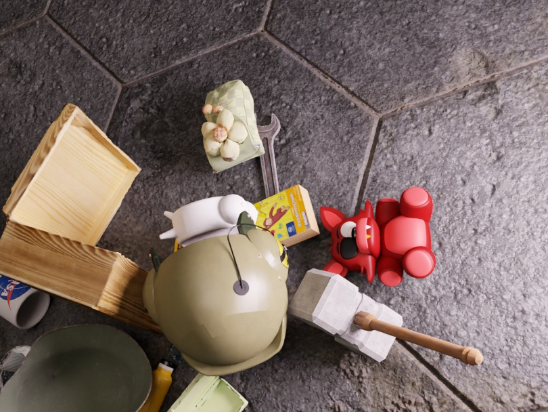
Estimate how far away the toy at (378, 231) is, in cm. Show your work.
Opposite edges: (319, 209), (433, 209)
True size across the view ≈ 19.5 cm
Apparent size = 433 - 319 = 114 px
Focal length ≈ 620 px
Depth = focal length · true size / apparent size = 620 · 19.5 / 114 = 106.1 cm
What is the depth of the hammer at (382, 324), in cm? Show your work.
Opposite edges: (306, 272), (478, 364)
True size across the view ≈ 28.3 cm
Apparent size = √((478 - 306)² + (364 - 272)²) = 195 px
Depth = focal length · true size / apparent size = 620 · 28.3 / 195 = 90.0 cm
